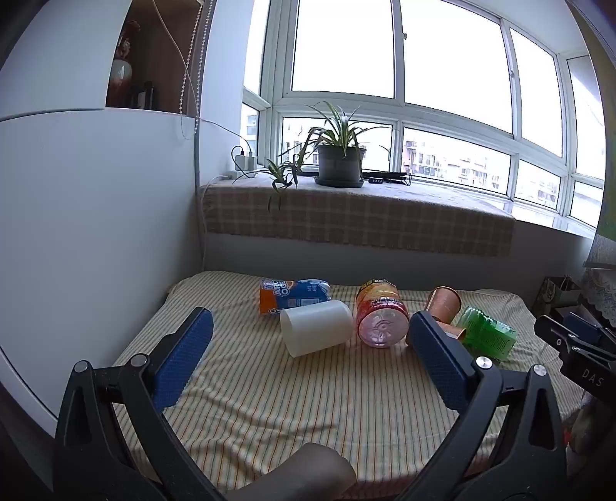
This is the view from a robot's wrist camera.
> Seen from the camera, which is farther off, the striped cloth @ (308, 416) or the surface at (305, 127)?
The surface at (305, 127)
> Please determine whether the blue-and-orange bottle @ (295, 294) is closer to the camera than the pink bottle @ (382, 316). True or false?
False
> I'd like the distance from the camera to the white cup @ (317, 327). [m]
0.315 m
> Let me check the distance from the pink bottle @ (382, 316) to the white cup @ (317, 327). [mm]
100 mm
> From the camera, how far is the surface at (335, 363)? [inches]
12.6 in
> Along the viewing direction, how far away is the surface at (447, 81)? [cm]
102.4 cm
